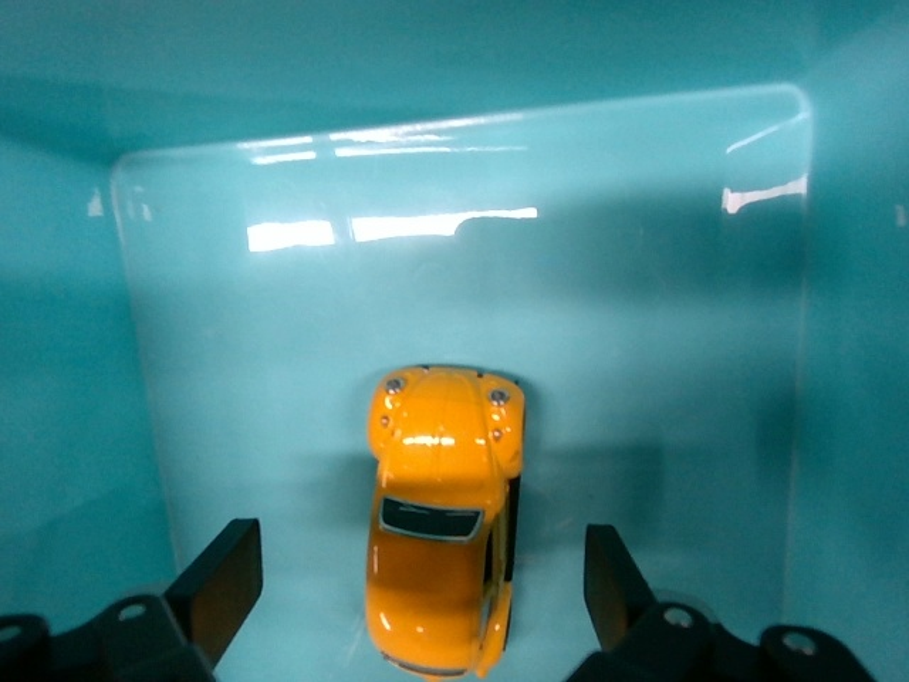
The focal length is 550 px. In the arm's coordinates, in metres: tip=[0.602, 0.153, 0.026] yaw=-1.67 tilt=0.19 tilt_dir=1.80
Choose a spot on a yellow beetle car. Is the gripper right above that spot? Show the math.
Yellow beetle car: at (443, 533)
Spot straight below the gripper: (424, 555)
Error right in the picture: about 0.008 m
Error up in the picture: about 0.011 m
Picture right, in the arm's axes = (cos(yaw), sin(yaw)) = (cos(-1.67), sin(-1.67)) = (-0.099, -0.995)
Picture up, in the arm's axes = (-sin(yaw), cos(yaw)) = (0.995, -0.099)
Move = error right * picture right + error up * picture up = 0.008 * (-0.099, -0.995) + 0.011 * (0.995, -0.099) = (0.010, -0.009) m
New position = tip + move = (0.602, 0.153) + (0.010, -0.009) = (0.612, 0.144) m
Length of the move = sqrt(0.010^2 + (-0.009)^2) = 0.013 m
Lined up (within 0.02 m)? 0.013 < 0.02, so yes
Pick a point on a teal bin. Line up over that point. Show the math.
Teal bin: at (654, 314)
Spot straight below the gripper: (424, 555)
Error right in the picture: about 0.068 m
Error up in the picture: about 0.069 m
Picture right, in the arm's axes = (cos(yaw), sin(yaw)) = (cos(-1.67), sin(-1.67)) = (-0.099, -0.995)
Picture up, in the arm's axes = (-sin(yaw), cos(yaw)) = (0.995, -0.099)
Move = error right * picture right + error up * picture up = 0.068 * (-0.099, -0.995) + 0.069 * (0.995, -0.099) = (0.062, -0.074) m
New position = tip + move = (0.602, 0.153) + (0.062, -0.074) = (0.664, 0.079) m
Length of the move = sqrt(0.062^2 + (-0.074)^2) = 0.097 m
Lined up already (within 0.02 m)? 0.097 >= 0.02, so no
